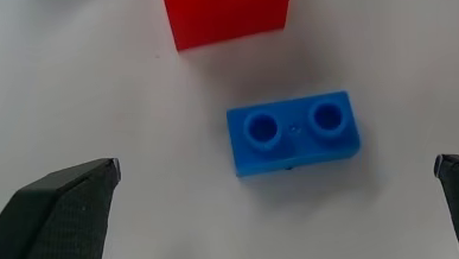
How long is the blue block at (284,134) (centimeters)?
3.4
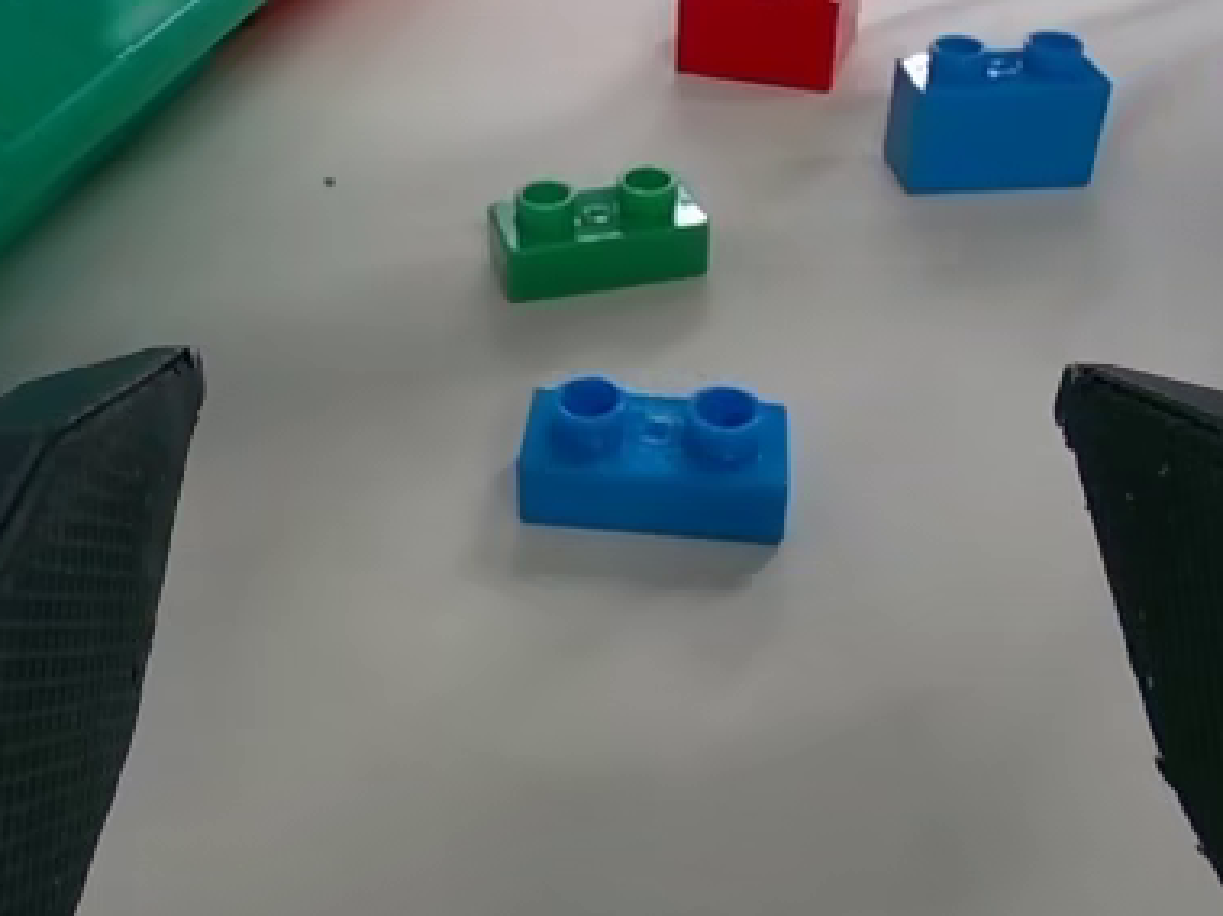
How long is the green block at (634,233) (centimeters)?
3.4
